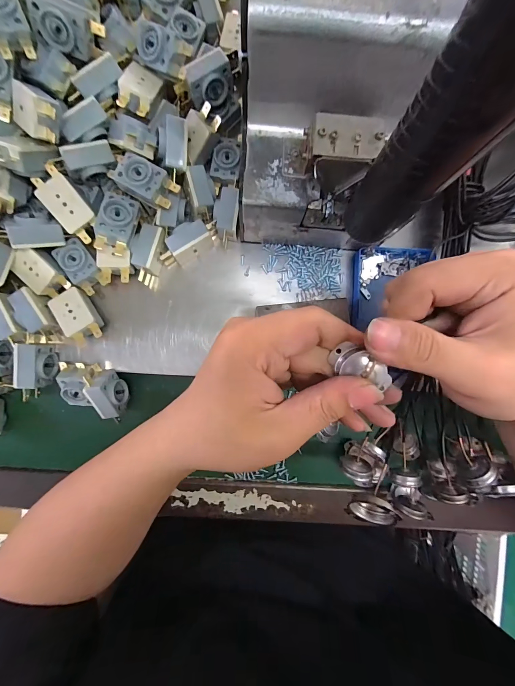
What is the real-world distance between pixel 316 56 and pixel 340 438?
11.58 inches

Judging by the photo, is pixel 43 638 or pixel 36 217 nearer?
pixel 43 638

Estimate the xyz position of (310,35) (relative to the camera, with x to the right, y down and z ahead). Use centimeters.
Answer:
(2.6, -15.2, 14.8)

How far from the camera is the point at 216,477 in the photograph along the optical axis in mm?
297

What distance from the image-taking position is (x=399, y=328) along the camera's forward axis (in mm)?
136

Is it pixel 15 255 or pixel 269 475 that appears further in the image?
pixel 269 475

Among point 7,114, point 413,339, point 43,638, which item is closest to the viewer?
point 413,339

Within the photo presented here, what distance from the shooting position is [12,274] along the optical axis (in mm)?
246

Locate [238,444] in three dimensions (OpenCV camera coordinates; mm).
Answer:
(-10, 54, 158)

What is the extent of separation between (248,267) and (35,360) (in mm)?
196

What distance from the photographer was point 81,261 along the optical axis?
10.03 inches

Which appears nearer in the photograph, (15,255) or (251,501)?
(15,255)

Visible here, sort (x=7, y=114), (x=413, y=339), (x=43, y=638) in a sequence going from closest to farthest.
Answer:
(x=413, y=339) < (x=43, y=638) < (x=7, y=114)

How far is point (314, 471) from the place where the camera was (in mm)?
300

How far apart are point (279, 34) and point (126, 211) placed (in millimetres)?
156

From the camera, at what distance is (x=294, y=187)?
0.667 ft

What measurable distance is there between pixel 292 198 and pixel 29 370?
0.808 feet

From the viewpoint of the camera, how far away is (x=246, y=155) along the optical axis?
0.203m

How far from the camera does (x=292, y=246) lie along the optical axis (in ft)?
0.914

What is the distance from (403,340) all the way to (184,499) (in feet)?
0.854

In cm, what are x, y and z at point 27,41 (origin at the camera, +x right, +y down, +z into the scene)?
(-16.3, -21.4, 21.2)

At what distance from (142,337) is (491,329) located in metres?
0.253

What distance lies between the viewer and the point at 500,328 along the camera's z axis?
0.140 metres
